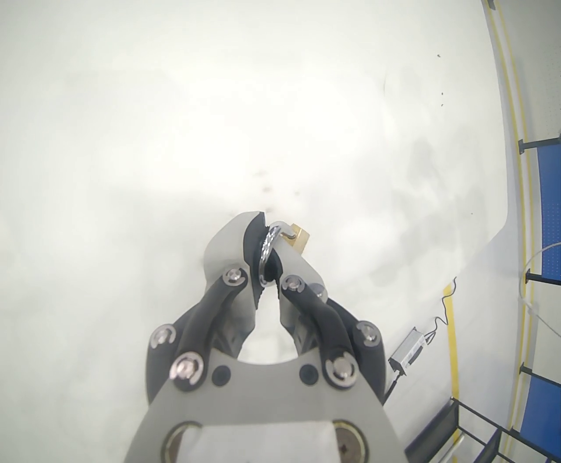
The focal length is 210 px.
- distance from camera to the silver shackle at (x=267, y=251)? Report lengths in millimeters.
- About 107mm.
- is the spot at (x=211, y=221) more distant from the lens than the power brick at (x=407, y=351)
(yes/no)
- no
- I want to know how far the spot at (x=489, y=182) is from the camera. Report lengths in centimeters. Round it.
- Depth: 35cm.
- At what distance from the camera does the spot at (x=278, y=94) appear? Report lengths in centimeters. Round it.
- It's about 17cm away.
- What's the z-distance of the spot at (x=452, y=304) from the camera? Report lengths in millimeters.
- About 1517mm.
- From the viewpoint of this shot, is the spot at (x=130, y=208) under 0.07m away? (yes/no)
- no
